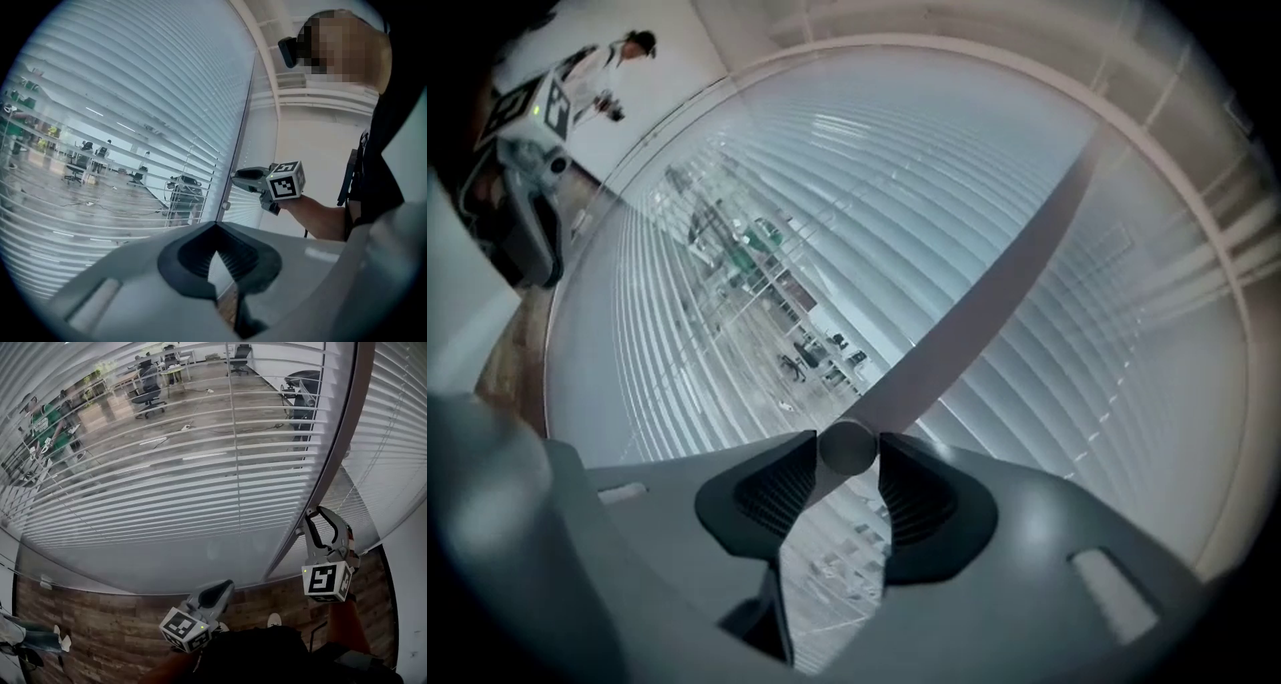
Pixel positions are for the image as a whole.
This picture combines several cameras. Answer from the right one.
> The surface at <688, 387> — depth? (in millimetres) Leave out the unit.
206
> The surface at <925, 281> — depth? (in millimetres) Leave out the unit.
182
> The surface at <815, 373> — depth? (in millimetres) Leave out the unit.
192
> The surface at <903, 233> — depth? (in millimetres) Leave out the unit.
200
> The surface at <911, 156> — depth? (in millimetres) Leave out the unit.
230
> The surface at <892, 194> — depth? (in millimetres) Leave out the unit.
216
